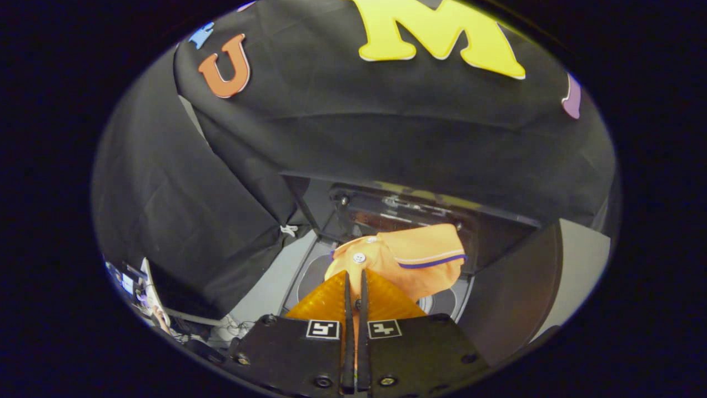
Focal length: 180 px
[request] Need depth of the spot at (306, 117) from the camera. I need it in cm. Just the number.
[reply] 48.5
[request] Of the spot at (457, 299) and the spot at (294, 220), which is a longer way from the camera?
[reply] spot at (294, 220)
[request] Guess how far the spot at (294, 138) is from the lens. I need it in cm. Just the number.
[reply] 58.4
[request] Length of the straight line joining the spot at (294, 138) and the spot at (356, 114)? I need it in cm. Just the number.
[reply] 26.8
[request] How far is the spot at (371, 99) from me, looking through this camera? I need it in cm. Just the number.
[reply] 37.9
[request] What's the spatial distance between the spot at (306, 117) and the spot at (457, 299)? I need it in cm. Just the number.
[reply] 66.7
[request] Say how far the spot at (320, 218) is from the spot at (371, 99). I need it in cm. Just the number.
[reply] 34.6
